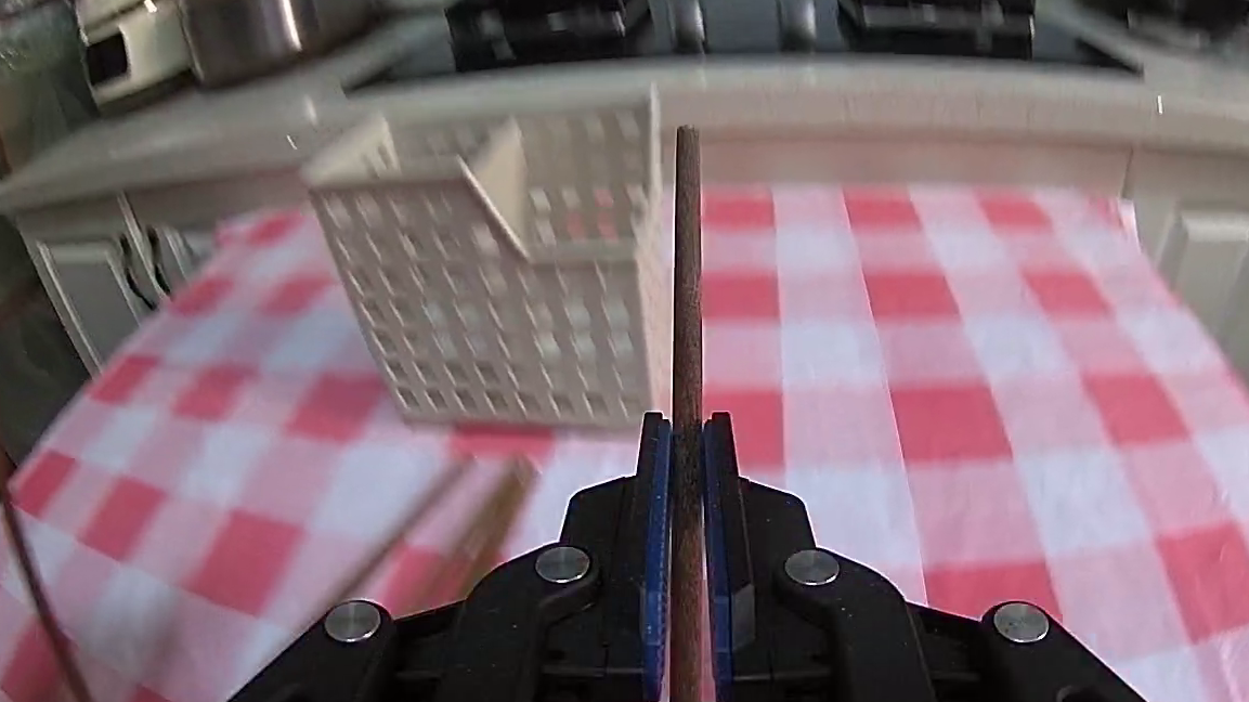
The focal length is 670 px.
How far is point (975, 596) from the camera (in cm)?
22.7
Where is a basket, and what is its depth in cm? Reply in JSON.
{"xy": [497, 254], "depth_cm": 26.6}
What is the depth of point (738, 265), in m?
0.45
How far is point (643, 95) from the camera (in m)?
0.30
